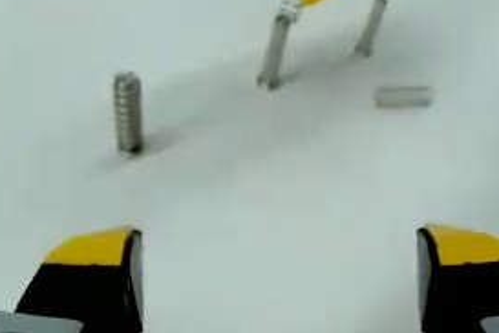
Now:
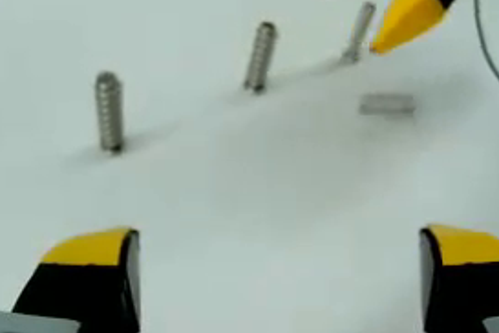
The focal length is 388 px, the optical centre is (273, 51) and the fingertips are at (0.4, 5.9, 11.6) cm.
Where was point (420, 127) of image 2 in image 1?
[435, 119]
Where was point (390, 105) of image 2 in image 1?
[405, 97]
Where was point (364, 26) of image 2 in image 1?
[377, 19]
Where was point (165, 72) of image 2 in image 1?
[178, 69]
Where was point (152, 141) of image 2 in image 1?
[169, 141]
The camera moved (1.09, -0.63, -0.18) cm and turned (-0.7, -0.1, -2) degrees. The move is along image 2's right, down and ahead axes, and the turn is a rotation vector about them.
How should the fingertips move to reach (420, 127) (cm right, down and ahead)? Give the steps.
In image 1: (435, 119)
Lens distortion: too large to triangulate
Depth by eye ≈ 30.6 cm
Right of the camera ≈ 12.4 cm
Down from the camera ≈ 6.4 cm
From the fingertips = (right, down, depth) - fingertips = (12.4, 6.4, 30.6) - (0.4, 5.9, 11.6) = (12.0, 0.5, 19.0) cm
If I closed now, would that point be between the fingertips? no
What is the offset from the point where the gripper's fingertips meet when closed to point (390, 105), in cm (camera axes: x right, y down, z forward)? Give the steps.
In image 1: (405, 97)
Lens distortion: too large to triangulate
Depth by eye ≈ 30.7 cm
Right of the camera ≈ 9.6 cm
Down from the camera ≈ 4.4 cm
From the fingertips = (right, down, depth) - fingertips = (9.6, 4.4, 30.7) - (0.4, 5.9, 11.6) = (9.2, -1.5, 19.1) cm
If I closed now, would that point be between the fingertips? no
